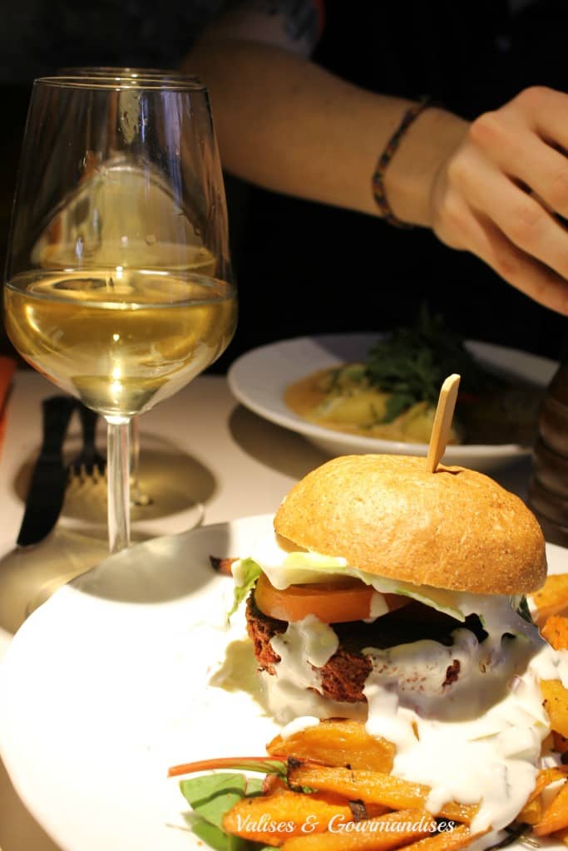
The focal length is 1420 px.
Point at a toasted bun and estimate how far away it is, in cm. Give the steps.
Position in the image: (417, 524)
Endpoints: (287, 496), (545, 555)
Span in pixels = sqrt((545 - 287)^2 + (555 - 496)^2) = 265 px
Physical span: about 10.6 cm
Depth = focal length * physical span / span in pixels = 1420 * 10.6 / 265 = 56.8 cm
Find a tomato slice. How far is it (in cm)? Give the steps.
Position in the image: (321, 601)
Endpoints: (254, 599), (410, 601)
Span in pixels = sqrt((410 - 254)^2 + (601 - 599)^2) = 156 px
Physical span: about 6.2 cm
Depth = focal length * physical span / span in pixels = 1420 * 6.2 / 156 = 56.4 cm
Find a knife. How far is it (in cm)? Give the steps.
Position in the image: (46, 474)
Endpoints: (30, 545), (62, 395)
Span in pixels = sqrt((62 - 30)^2 + (545 - 395)^2) = 153 px
Physical span: about 8.3 cm
Depth = focal length * physical span / span in pixels = 1420 * 8.3 / 153 = 77.0 cm
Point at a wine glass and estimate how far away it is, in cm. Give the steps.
Position in the image: (149, 76)
Endpoints: (121, 69), (139, 504)
Span in pixels = sqrt((139 - 121)^2 + (504 - 69)^2) = 435 px
Physical span: about 19.5 cm
Depth = focal length * physical span / span in pixels = 1420 * 19.5 / 435 = 63.7 cm
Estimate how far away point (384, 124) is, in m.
0.99
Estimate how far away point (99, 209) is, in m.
0.62
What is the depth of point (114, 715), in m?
0.56
